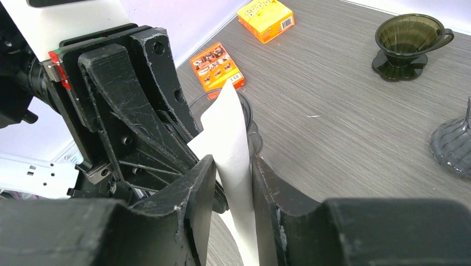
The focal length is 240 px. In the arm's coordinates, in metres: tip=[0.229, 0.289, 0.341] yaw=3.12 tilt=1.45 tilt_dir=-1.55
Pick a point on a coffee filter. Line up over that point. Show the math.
Coffee filter: pixel (230, 133)
Spot straight below the gripper: (231, 160)
Offset right in the image ≈ 0.010 m
Offset up in the image ≈ 0.000 m
Image right, in the arm's axes = (cos(yaw), sin(yaw)) = (cos(3.12), sin(3.12)) = (-1.000, 0.022)
Image up, in the arm's axes = (-sin(yaw), cos(yaw)) = (-0.022, -1.000)
Move = offset right × image right + offset up × image up = 0.010 × (-1.000, 0.022) + 0.000 × (-0.022, -1.000) = (-0.010, 0.000) m
Goal = tip + move = (0.229, 0.289) + (-0.010, 0.000) = (0.219, 0.289) m
Distance to move = √((-0.010)² + 0.000²) = 0.010 m
Lined up to begin with (within 0.02 m)? 0.010 < 0.02, so yes
